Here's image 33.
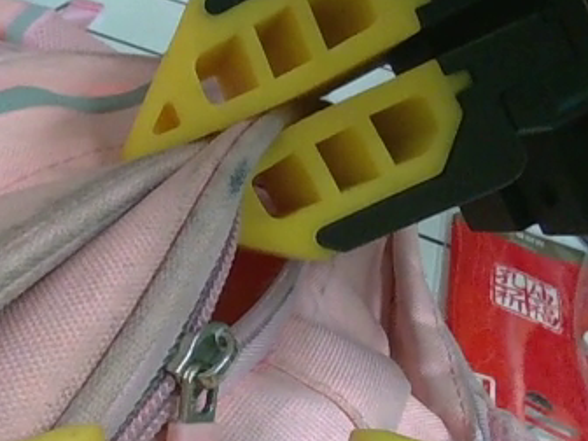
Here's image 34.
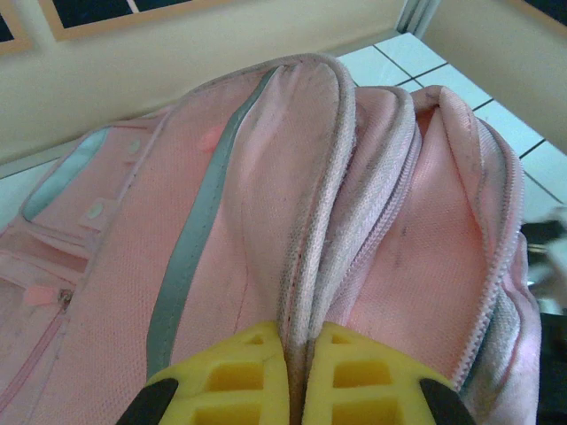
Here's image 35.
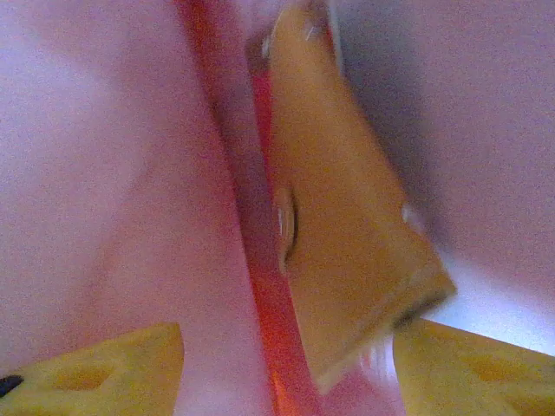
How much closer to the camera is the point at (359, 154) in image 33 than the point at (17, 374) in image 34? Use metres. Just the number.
0.136
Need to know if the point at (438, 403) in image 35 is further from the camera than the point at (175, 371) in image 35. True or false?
false
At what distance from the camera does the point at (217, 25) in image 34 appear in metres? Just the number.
0.433
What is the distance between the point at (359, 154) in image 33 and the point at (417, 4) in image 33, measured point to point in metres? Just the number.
0.029
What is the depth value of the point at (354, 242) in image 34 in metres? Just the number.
0.091
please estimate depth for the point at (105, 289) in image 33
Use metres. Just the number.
0.104
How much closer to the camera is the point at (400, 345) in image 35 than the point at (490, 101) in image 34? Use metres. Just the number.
0.476
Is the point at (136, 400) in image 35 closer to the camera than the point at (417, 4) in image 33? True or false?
true
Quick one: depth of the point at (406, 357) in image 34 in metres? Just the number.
0.073
